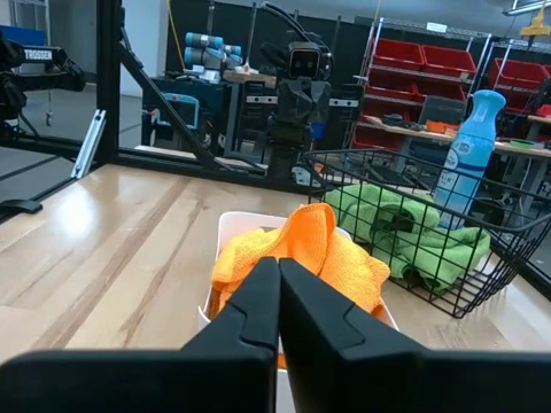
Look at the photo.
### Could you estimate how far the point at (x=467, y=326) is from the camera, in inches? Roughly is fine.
17 in.

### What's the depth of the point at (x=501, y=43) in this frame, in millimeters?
3803 mm.

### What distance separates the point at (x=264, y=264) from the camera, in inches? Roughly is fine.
4 in.

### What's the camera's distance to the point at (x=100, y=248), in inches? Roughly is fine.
17 in.

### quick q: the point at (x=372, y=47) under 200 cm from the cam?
No.

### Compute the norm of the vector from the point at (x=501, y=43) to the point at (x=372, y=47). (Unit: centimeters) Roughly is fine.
126 cm.

